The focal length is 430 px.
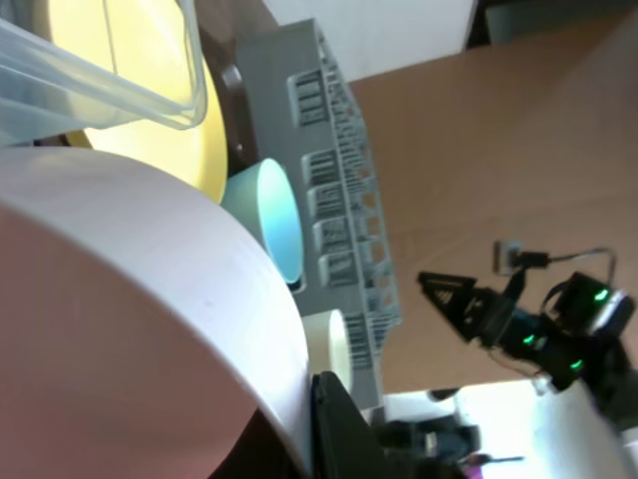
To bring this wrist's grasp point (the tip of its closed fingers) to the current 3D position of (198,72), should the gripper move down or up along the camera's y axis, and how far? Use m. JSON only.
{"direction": "up", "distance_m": 0.096}

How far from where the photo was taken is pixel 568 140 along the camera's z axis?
101.6 centimetres

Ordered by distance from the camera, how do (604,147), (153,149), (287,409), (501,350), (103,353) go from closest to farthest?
(287,409) < (103,353) < (153,149) < (501,350) < (604,147)

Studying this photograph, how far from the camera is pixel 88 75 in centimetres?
11.6

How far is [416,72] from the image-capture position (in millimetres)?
1092

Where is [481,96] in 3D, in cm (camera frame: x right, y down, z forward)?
(39.3, -34.6, 105.7)

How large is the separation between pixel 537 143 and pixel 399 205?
34.9cm

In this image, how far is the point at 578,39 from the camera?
1.010 m

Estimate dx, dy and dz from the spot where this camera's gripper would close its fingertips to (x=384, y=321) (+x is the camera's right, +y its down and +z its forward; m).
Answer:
(0.127, 0.119, 0.718)

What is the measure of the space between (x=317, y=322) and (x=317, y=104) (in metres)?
0.259

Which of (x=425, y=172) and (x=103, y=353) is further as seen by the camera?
(x=425, y=172)

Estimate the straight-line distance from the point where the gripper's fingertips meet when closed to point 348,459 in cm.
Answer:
3.8

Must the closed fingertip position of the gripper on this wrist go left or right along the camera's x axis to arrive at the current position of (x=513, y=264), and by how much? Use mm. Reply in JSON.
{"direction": "right", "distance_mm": 235}

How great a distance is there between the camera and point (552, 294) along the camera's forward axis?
535mm

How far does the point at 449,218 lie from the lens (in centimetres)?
107.6

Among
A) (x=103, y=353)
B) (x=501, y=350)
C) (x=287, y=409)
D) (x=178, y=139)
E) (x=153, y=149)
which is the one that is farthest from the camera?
(x=501, y=350)

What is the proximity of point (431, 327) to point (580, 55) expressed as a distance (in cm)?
72.6

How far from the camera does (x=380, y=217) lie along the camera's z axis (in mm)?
967

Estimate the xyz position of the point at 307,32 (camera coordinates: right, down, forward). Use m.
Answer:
(-0.014, -0.241, 0.502)

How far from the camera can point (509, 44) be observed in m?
1.042

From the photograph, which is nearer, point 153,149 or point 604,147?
point 153,149

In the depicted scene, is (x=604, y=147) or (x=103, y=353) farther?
(x=604, y=147)

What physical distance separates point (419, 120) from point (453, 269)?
0.380m

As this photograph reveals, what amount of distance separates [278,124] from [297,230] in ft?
0.450

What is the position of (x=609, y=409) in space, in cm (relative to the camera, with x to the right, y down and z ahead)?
(32.1, 18.7, 48.5)

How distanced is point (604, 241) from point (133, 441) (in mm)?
1122

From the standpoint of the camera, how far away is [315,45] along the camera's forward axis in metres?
0.500
